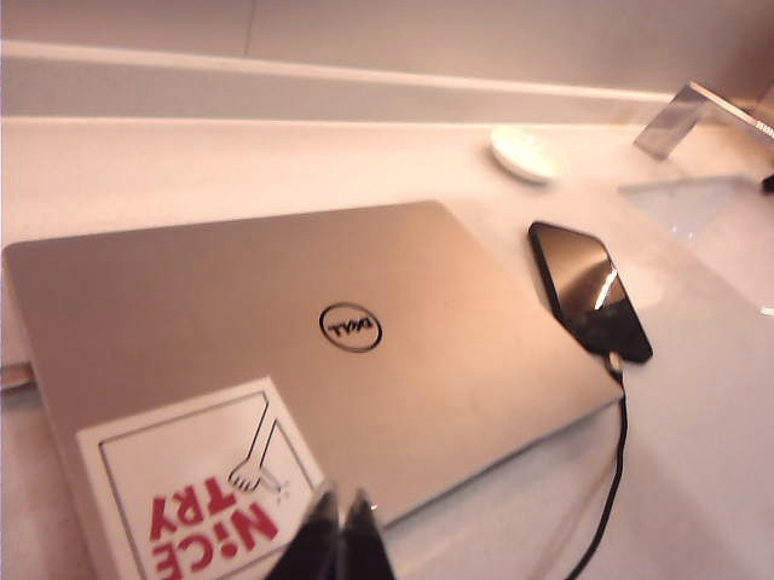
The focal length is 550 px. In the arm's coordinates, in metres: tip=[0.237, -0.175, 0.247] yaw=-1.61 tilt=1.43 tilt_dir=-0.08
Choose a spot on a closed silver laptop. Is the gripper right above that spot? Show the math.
Closed silver laptop: at (302, 351)
Where the gripper would land: below the picture
Offset right in the picture ≈ -0.006 m
Offset up in the picture ≈ 0.176 m
Picture right, in the arm's axes = (cos(yaw), sin(yaw)) = (cos(-1.61), sin(-1.61)) = (-0.039, -0.999)
Picture up, in the arm's axes = (-sin(yaw), cos(yaw)) = (0.999, -0.039)
Move = offset right × picture right + offset up × picture up = -0.006 × (-0.039, -0.999) + 0.176 × (0.999, -0.039) = (0.176, -0.001) m
New position = tip + move = (0.237, -0.175) + (0.176, -0.001) = (0.413, -0.176) m
Distance to move = √(0.176² + (-0.001)²) = 0.176 m
Lined up (within 0.02 m)? 0.176 ≥ 0.02, so no
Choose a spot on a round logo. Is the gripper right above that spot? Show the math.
Round logo: at (351, 328)
Where the gripper would land: below the picture
Offset right in the picture ≈ 0.020 m
Offset up in the picture ≈ 0.205 m
Picture right, in the arm's axes = (cos(yaw), sin(yaw)) = (cos(-1.61), sin(-1.61)) = (-0.039, -0.999)
Picture up, in the arm's axes = (-sin(yaw), cos(yaw)) = (0.999, -0.039)
Move = offset right × picture right + offset up × picture up = 0.020 × (-0.039, -0.999) + 0.205 × (0.999, -0.039) = (0.204, -0.028) m
New position = tip + move = (0.237, -0.175) + (0.204, -0.028) = (0.441, -0.203) m
Distance to move = √(0.204² + (-0.028)²) = 0.206 m
Lined up (within 0.02 m)? 0.206 ≥ 0.02, so no
